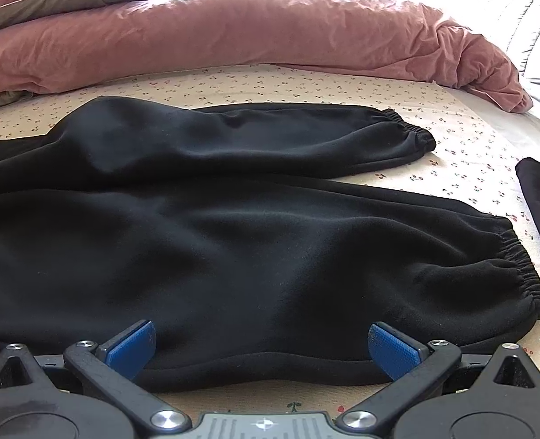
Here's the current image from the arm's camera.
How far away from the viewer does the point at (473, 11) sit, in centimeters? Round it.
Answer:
111 centimeters
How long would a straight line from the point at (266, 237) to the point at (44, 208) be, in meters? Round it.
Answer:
0.21 meters
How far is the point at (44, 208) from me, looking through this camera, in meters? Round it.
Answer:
0.25 meters
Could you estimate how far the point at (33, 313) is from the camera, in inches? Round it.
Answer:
7 inches
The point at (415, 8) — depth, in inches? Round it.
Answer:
27 inches
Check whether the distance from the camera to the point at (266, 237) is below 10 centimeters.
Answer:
No
